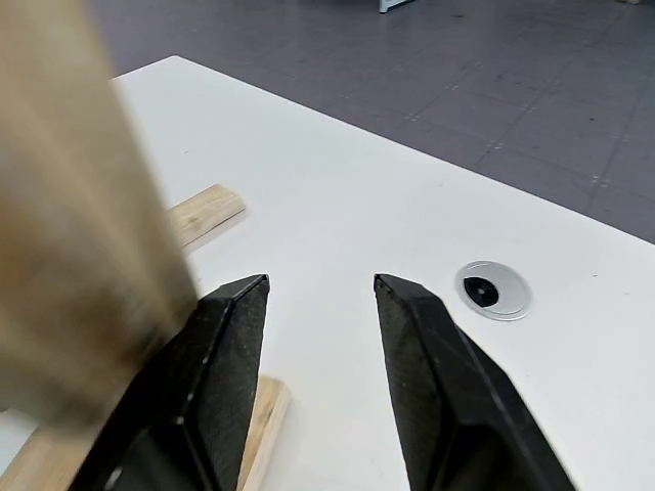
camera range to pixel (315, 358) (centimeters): 23
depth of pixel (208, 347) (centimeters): 6
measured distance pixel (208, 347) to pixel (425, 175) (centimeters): 34
